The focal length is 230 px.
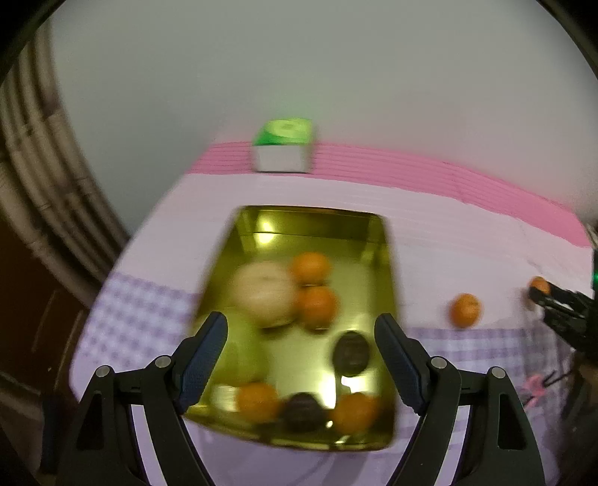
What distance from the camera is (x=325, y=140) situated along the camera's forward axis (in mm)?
471

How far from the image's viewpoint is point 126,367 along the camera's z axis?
0.616ft

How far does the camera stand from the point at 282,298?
20.4cm

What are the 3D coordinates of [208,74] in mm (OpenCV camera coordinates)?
(-202, -393, 367)

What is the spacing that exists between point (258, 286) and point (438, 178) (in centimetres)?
41.5

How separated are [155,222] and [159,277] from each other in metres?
0.12

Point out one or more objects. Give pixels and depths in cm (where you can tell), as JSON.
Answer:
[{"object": "tin", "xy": [378, 262], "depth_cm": 25.9}, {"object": "pale pear", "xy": [264, 292], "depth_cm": 19.9}, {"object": "loose tangerine", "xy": [465, 309], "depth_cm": 19.5}, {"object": "green apple", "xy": [239, 355], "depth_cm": 17.0}, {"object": "curtain", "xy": [34, 209]}]

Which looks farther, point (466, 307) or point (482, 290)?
point (482, 290)

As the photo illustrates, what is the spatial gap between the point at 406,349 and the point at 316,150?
453mm

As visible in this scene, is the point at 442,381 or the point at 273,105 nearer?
the point at 442,381

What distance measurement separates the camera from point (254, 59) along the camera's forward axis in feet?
1.11

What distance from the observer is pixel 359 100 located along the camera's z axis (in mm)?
383

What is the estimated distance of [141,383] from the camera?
5.5 cm

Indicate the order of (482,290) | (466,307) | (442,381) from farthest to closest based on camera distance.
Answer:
1. (482,290)
2. (466,307)
3. (442,381)

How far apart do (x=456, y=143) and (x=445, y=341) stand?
439mm

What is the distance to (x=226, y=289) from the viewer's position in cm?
25.4

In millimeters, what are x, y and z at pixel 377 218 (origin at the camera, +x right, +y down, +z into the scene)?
(90, -40, 252)

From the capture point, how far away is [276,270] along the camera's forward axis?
0.709 feet
